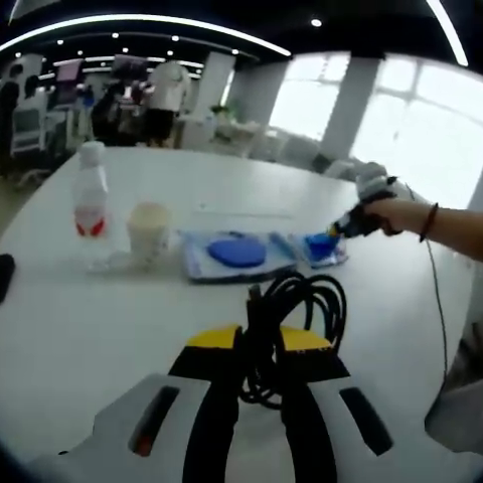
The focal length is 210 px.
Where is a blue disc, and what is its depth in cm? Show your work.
Pixel: (237, 252)
Endpoints: (207, 252), (265, 252)
Size in pixels = 265 − 207 = 58 px
Actual size ≈ 10.3 cm
Depth = focal length × actual size / size in pixels = 210 × 10.3 / 58 = 37.3 cm
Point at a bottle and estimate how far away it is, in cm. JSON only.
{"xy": [90, 188], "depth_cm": 18.7}
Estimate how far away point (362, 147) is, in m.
2.41
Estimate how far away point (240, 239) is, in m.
0.40
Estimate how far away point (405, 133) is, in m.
1.86
